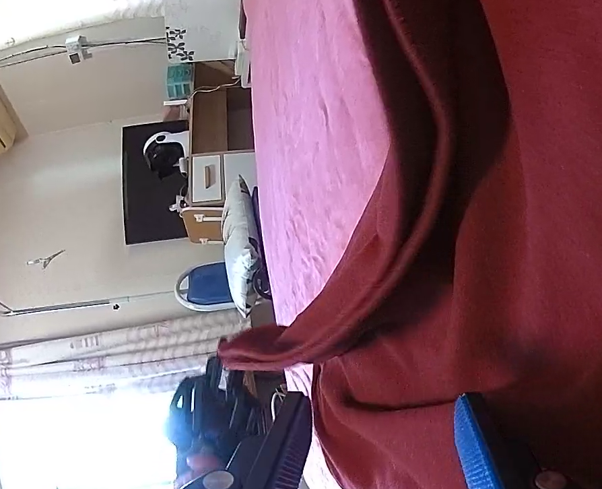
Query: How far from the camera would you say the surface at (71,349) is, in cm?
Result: 201.7 centimetres.
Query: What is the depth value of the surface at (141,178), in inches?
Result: 95.4 inches.
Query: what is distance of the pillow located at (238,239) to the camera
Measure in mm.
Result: 1615 millimetres.
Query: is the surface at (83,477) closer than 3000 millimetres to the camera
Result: Yep.
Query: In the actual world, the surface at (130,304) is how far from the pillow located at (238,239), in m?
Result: 1.067 metres.
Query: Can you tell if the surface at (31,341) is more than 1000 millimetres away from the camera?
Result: Yep.
